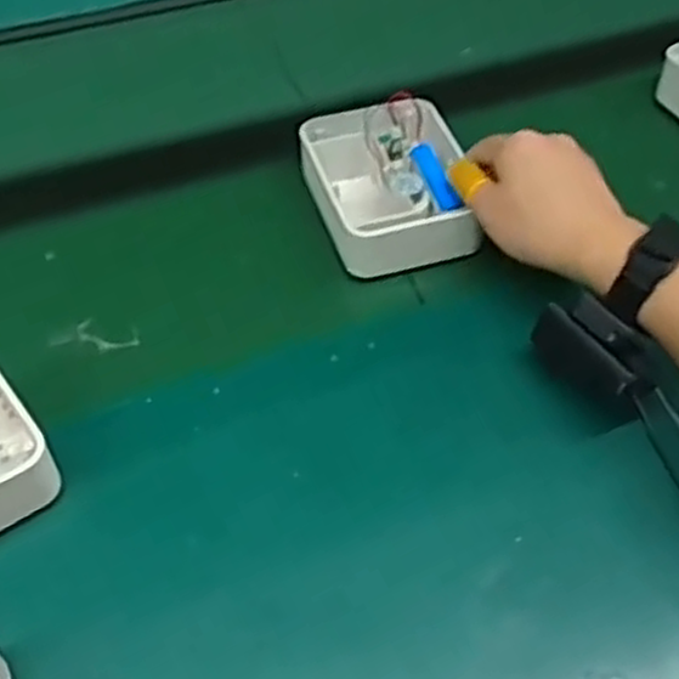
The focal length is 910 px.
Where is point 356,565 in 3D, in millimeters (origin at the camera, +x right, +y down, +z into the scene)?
(9, 118, 467)

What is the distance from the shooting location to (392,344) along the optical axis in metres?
0.551

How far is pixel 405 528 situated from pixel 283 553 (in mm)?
66

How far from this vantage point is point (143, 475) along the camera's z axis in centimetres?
49.7

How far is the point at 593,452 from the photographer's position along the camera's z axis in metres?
0.491

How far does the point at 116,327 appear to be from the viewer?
0.579m

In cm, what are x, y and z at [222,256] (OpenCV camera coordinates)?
(-7.8, -5.5, 61.8)

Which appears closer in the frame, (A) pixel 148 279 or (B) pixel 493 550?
(B) pixel 493 550

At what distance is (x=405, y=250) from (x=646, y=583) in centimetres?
25.8

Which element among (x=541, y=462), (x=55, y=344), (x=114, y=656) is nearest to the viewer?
(x=114, y=656)

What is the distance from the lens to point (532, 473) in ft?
1.606

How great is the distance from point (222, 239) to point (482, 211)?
18.1cm

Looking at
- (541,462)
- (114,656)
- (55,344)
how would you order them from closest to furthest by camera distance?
(114,656) < (541,462) < (55,344)

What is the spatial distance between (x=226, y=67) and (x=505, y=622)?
486 millimetres

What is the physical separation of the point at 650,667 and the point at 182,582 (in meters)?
0.238

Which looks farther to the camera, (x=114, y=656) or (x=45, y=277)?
(x=45, y=277)

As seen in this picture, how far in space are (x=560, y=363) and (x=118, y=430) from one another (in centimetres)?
25.2

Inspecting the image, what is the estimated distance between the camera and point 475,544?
475mm

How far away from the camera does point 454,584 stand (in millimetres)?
463

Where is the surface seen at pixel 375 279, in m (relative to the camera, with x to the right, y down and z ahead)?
(0.024, -0.039, 0.601)

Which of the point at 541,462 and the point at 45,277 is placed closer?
the point at 541,462

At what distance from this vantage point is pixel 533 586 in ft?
1.509

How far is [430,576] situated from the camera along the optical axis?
466 mm
